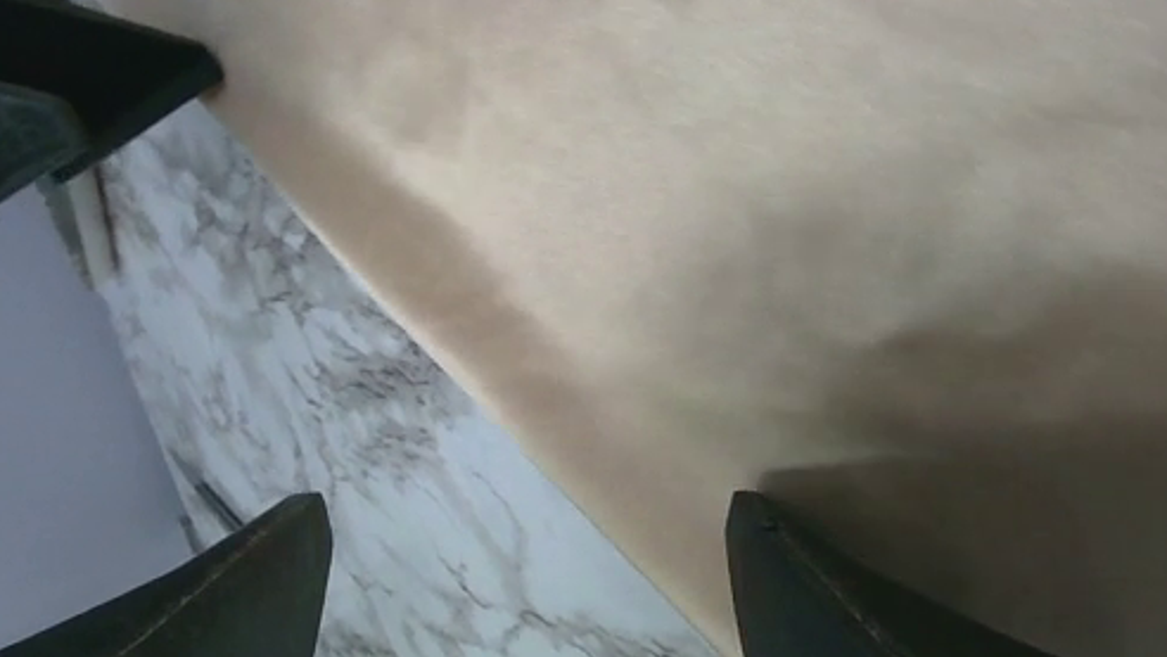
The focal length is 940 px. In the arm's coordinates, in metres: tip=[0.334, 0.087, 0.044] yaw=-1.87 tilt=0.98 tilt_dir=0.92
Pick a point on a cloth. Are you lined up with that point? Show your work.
Cloth: at (850, 167)
Where the gripper would land if lowered vertically: (667, 448)
Offset right in the picture ≈ 0.030 m
Offset up in the picture ≈ 0.060 m
Picture right, in the arm's axes = (cos(yaw), sin(yaw)) = (cos(-1.87), sin(-1.87)) = (-0.295, -0.956)
Picture up, in the arm's axes = (-sin(yaw), cos(yaw)) = (0.956, -0.295)
Move = offset right × picture right + offset up × picture up = 0.030 × (-0.295, -0.956) + 0.060 × (0.956, -0.295) = (0.049, -0.046) m
Target = tip + move = (0.334, 0.087) + (0.049, -0.046) = (0.383, 0.041) m
Distance to move = √(0.049² + (-0.046)²) = 0.067 m
Lined up (within 0.02 m)? 0.067 ≥ 0.02, so no
